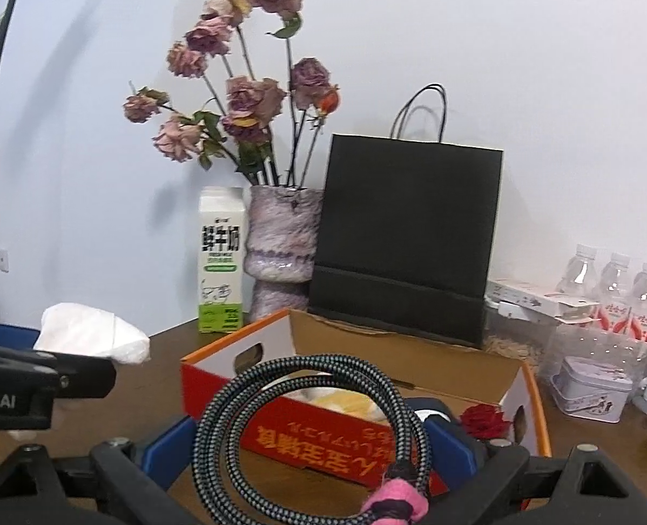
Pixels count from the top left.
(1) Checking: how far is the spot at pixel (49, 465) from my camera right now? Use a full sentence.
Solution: The distance between the lens and the spot at pixel (49, 465) is 6.4 centimetres.
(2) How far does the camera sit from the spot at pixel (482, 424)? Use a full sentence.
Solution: The camera is separated from the spot at pixel (482, 424) by 36.7 centimetres.
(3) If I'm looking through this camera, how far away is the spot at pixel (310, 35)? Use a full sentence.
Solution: From where the picture was taken, the spot at pixel (310, 35) is about 69.0 centimetres away.
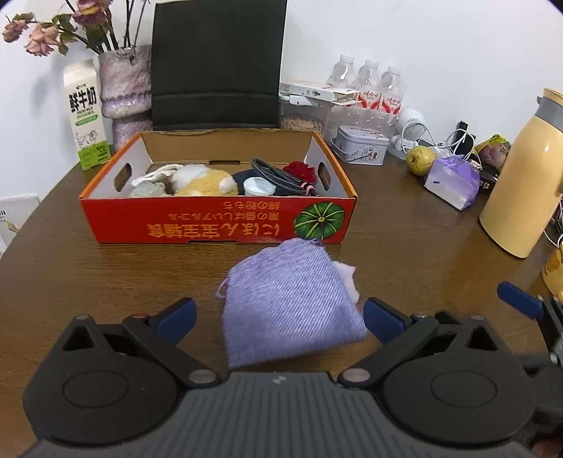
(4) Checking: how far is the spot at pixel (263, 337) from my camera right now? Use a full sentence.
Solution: The distance between the lens and the spot at pixel (263, 337) is 16.3 centimetres.
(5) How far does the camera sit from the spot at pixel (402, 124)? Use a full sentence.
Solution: The camera is separated from the spot at pixel (402, 124) by 56.6 centimetres.
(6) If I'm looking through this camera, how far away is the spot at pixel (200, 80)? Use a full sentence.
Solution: From where the picture was taken, the spot at pixel (200, 80) is about 42.7 centimetres away.
